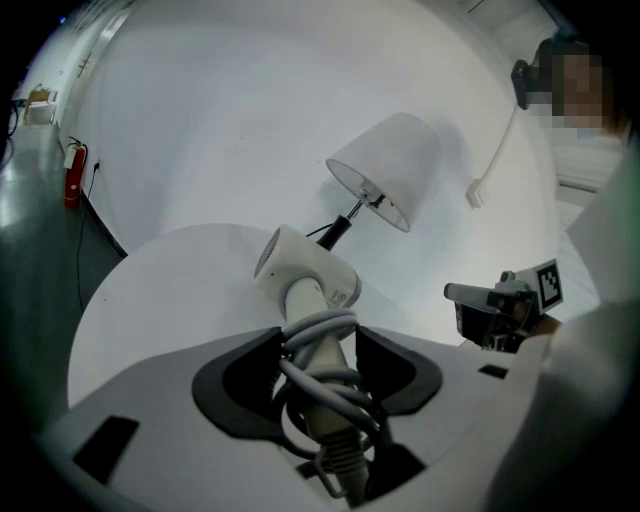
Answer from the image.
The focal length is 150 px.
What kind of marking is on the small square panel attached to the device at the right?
A black-and-white blocky square marker

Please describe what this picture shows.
A wide-angle view shows a gripper at a pale hair dryer with its cord wrapped around the handle, with a white-shaded lamp on a white table behind it and a partly visible person at the right.

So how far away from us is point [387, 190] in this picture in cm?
19.1 cm, roughly.

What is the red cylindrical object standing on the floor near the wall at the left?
A fire extinguisher

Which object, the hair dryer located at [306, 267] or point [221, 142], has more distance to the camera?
Point [221, 142] is the more distant one.

